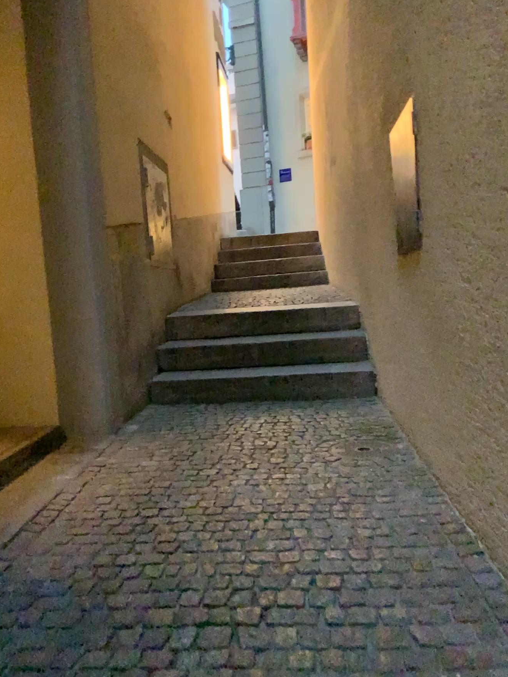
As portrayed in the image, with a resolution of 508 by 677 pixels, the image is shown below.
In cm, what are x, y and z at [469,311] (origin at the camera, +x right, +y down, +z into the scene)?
(57, -7, 163)

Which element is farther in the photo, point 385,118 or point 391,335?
point 391,335

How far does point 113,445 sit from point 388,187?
1.74m

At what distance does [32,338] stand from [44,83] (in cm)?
124

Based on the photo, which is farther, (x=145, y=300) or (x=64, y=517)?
(x=145, y=300)

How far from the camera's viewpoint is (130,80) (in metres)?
3.74

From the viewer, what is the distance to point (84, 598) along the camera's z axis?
1.46 meters

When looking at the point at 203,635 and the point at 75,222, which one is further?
the point at 75,222

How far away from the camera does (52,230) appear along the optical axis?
118 inches

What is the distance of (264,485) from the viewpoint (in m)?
2.19

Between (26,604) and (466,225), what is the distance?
1429 millimetres

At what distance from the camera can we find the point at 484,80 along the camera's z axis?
1.37 meters

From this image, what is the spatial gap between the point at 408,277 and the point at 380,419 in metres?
0.85

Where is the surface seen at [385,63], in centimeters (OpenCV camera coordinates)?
(58, -122, 270)

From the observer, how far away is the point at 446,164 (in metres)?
1.73

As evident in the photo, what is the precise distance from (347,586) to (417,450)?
113 cm

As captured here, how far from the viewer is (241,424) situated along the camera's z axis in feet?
10.2

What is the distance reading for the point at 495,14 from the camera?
1.30 m

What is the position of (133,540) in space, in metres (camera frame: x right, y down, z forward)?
(-0.35, 0.59, 1.78)

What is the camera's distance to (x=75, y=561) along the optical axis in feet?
5.46

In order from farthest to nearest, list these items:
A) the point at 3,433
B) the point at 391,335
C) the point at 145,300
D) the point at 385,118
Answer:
the point at 145,300 > the point at 391,335 > the point at 3,433 > the point at 385,118

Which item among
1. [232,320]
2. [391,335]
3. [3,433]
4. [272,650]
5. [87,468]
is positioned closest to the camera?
[272,650]

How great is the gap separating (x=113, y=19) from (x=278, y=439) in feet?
8.64
